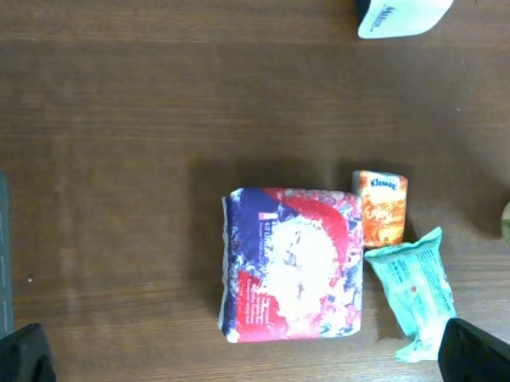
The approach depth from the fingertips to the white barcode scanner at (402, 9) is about 36.6 cm.
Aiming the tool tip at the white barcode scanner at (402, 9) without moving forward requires 15.2 cm to the right and 7.5 cm up.
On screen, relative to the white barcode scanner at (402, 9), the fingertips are lower.
